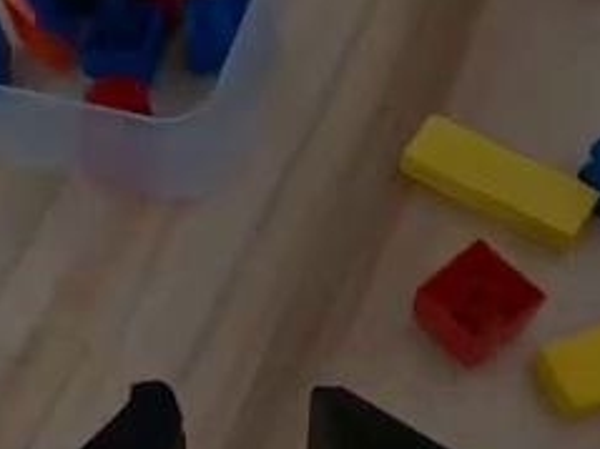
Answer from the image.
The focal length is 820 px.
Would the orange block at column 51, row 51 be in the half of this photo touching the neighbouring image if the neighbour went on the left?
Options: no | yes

yes

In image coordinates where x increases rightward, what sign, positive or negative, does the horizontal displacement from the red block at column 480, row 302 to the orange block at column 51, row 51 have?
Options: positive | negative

negative

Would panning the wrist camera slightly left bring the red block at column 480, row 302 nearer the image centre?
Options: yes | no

no

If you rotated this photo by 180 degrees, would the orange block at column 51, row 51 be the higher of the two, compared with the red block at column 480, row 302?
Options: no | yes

no

